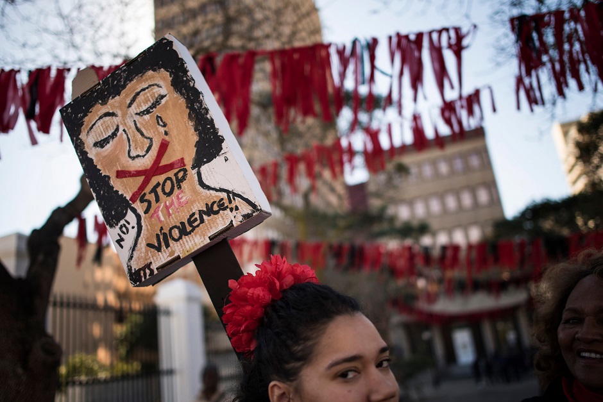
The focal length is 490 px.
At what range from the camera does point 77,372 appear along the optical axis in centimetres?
779

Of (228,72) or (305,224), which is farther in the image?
(305,224)

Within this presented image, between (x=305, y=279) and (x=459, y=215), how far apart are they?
130 feet

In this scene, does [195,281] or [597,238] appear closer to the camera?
[597,238]

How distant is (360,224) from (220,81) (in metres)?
13.7

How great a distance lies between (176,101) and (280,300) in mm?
798

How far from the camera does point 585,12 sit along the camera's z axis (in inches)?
151

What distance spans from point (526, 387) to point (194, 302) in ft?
52.2

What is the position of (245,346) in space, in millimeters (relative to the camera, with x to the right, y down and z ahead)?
(-187, 484, 1619)

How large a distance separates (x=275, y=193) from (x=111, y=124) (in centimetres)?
1115

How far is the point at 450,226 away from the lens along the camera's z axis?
39188mm

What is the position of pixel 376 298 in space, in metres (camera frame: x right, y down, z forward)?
(2.62, 3.42, 17.06)

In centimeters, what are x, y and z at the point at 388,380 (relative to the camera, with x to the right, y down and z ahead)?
(25, 53, 143)

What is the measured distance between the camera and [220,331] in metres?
10.4

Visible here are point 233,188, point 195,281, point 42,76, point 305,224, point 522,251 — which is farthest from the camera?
point 195,281

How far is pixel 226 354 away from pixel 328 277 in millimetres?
5818

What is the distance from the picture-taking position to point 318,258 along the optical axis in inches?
422

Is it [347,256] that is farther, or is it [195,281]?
[195,281]

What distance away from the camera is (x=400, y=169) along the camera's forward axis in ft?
54.5

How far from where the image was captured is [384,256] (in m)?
12.0

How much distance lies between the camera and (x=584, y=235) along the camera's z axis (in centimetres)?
977

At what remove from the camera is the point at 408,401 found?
53.6ft

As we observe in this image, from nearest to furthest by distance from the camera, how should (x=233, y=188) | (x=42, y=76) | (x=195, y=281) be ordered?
(x=233, y=188)
(x=42, y=76)
(x=195, y=281)
